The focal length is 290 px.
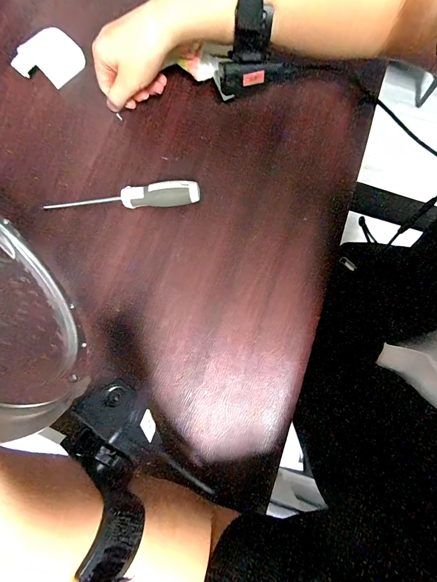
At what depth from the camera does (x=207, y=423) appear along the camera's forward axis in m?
0.300

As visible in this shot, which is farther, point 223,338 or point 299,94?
point 299,94

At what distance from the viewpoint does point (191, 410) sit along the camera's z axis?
11.96 inches

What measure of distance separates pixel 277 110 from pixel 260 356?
1.058 feet

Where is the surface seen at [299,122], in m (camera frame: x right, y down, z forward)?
(0.110, -0.227, 0.394)

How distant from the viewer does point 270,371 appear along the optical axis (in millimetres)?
313

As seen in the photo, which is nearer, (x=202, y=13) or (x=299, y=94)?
(x=202, y=13)

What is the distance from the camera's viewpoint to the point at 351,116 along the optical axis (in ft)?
1.287

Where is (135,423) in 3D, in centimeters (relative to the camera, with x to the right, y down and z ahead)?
(-8.1, 13.1, 28.1)

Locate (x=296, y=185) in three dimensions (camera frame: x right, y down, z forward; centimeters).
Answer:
(10.7, -14.3, 39.4)

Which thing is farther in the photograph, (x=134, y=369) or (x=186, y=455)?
(x=134, y=369)

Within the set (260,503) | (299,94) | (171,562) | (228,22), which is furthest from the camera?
(299,94)

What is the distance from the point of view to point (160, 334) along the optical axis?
0.326 metres

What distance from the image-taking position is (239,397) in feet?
1.013

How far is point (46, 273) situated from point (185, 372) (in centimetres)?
16.8

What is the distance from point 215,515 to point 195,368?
0.133 meters

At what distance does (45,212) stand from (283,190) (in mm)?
300

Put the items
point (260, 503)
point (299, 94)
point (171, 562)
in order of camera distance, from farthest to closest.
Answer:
1. point (299, 94)
2. point (260, 503)
3. point (171, 562)

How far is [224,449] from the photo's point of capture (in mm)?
294

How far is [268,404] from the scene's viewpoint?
306 mm

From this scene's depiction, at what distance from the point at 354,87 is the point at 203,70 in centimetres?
19.7

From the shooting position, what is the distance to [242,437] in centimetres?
29.9

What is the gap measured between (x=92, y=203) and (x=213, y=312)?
0.647 feet
